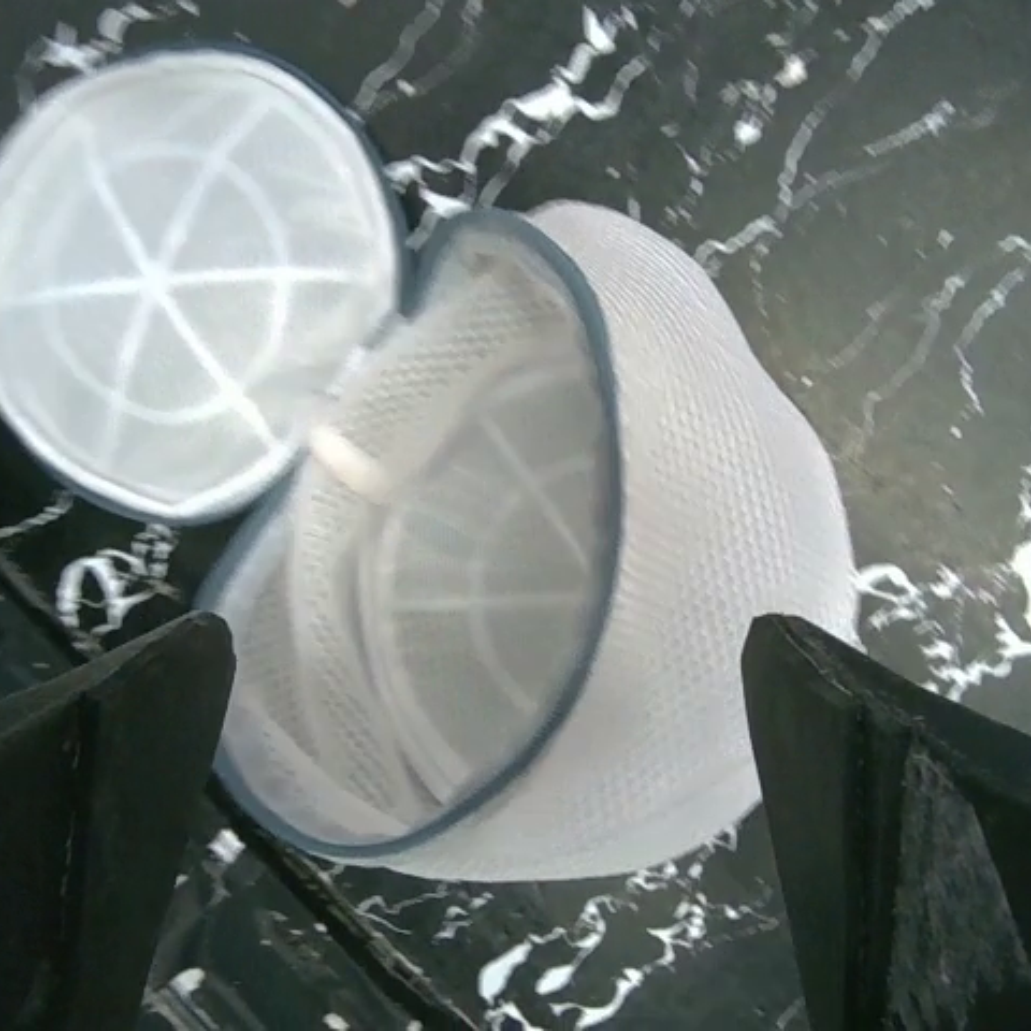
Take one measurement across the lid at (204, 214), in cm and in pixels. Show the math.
Physical size ≈ 15.8 cm
Edges: (40, 460), (299, 75)
Size in the image = sqrt((299 - 40)^2 + (460 - 75)^2) = 464 px
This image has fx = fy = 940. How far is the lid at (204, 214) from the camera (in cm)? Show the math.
Depth = focal length * physical size / size in the image = 940 * 15.8 / 464 = 32.0 cm
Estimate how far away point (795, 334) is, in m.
0.291
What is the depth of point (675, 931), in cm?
31.2
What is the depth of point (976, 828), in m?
0.075
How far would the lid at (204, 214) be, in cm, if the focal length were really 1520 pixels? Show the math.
Depth = focal length * physical size / size in the image = 1520 * 15.8 / 464 = 51.8 cm
